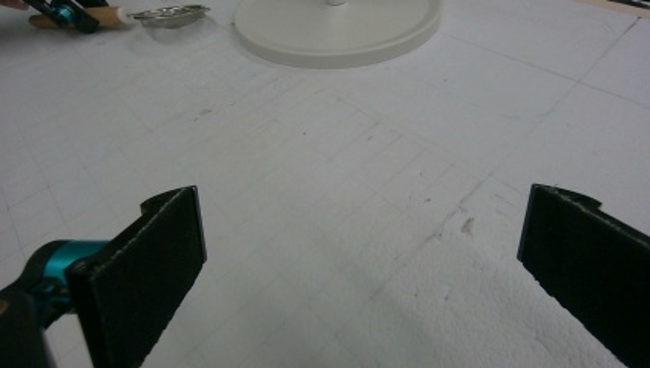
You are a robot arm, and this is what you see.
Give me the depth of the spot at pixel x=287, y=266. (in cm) Roughly 16.5 centimetres
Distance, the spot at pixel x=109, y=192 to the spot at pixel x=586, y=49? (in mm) Roughly 366 millimetres
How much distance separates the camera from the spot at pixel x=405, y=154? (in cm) Roughly 20.8 centimetres
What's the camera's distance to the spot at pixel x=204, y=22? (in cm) Roughly 35.5 centimetres
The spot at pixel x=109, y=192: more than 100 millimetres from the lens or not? Yes
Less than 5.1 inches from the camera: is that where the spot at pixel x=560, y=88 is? No
